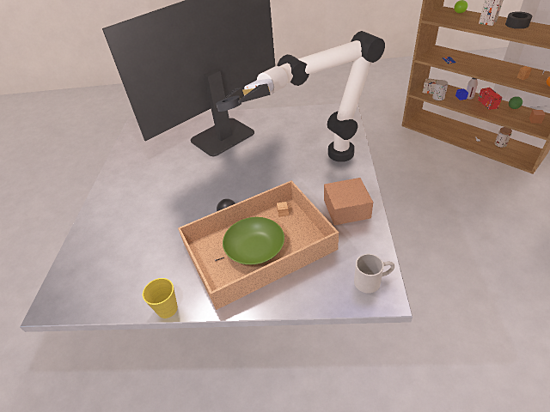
Operator: Is the monitor at (192, 64) more than 0.64 m from where the picture was taken? (yes/no)
Robot: yes
Operator: depth check: point (491, 155) vs the box at (347, 201), which is farther
Robot: Point (491, 155), it's more distant.
Operator: Which one is more in the foreground, point (484, 323) or point (189, 231)?
Robot: Point (189, 231) is in front.
Operator: Need depth of the mug at (369, 268) from the camera. Answer in m.
Robot: Roughly 1.055 m from the viewpoint.
Operator: If I'm looking through this camera, how far away is point (177, 235) (m)?
Robot: Somewhere near 1.224 m.
Operator: Say how far the box at (347, 201) is from point (177, 235). Answer in m.
Robot: Looks like 0.531 m.
